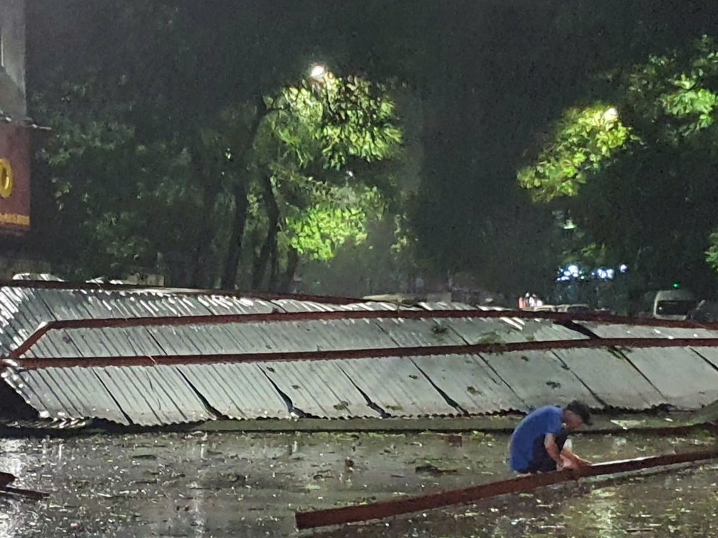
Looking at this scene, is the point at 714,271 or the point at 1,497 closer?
the point at 1,497

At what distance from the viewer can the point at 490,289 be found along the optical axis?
76668 mm

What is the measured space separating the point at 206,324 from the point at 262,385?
1599 millimetres

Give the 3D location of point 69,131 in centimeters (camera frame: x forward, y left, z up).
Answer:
(3995, 858, 409)

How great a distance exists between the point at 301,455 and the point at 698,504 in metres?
5.00

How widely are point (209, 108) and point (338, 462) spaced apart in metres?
24.2

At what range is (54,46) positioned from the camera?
40220 millimetres

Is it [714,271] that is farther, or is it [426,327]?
[714,271]

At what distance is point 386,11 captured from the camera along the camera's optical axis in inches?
1487

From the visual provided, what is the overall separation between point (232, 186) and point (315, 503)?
95.2ft

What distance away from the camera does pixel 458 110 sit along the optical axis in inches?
2005

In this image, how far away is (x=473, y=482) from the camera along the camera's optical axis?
42.0ft

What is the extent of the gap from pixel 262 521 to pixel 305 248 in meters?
38.3

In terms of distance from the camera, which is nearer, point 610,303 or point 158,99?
point 158,99

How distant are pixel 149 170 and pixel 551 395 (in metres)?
22.6

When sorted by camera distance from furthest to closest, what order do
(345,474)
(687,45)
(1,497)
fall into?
(687,45), (345,474), (1,497)

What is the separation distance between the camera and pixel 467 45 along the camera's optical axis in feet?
123

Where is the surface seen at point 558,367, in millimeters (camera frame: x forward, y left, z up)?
(20171, -2934, -1449)

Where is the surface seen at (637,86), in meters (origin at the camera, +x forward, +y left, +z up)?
(33.49, -6.76, 4.44)

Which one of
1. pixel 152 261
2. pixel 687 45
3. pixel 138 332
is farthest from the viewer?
pixel 152 261

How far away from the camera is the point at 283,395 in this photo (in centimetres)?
1841

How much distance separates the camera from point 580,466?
474 inches

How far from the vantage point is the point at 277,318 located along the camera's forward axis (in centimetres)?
2000
